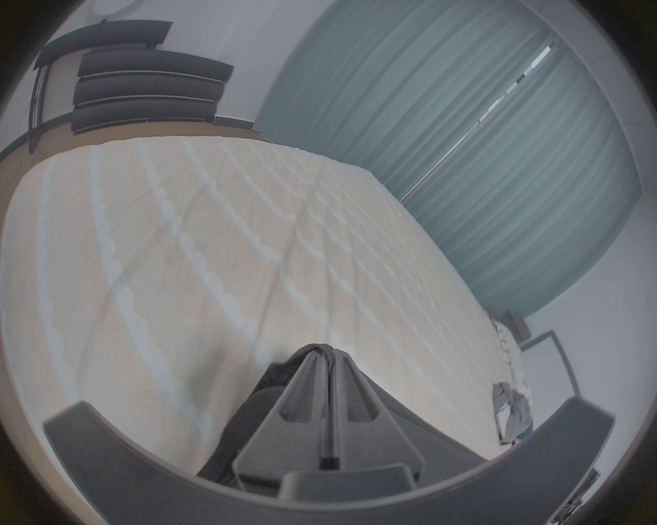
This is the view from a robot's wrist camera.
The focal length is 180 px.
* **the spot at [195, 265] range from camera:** 15 centimeters
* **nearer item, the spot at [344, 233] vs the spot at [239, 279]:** the spot at [239, 279]
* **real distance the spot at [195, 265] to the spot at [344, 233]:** 27 centimeters
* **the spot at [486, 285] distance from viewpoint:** 122 centimeters
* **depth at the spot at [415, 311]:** 35 centimeters
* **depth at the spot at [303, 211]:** 31 centimeters
